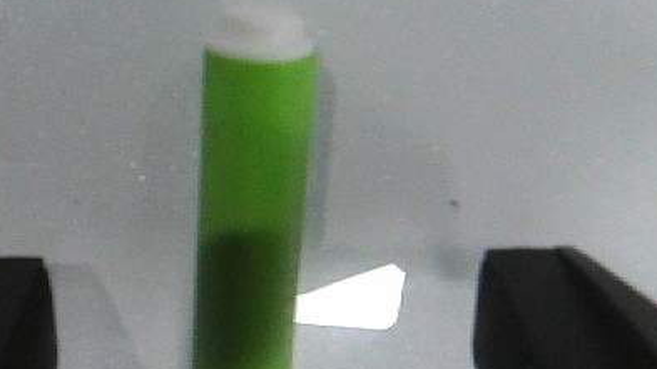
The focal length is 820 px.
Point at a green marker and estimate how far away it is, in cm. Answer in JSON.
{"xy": [261, 62], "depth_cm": 10.8}
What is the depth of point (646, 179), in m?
0.13
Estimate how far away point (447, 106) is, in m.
0.12
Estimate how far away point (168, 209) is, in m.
0.13
